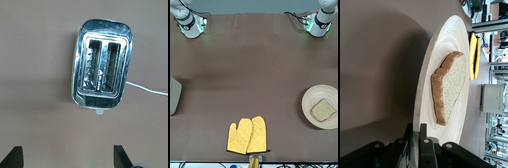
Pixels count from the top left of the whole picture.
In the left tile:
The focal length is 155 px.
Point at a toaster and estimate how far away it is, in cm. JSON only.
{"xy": [103, 75], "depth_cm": 43.4}
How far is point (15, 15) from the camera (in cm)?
55.1
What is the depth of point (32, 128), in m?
0.649
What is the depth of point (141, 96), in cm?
63.5
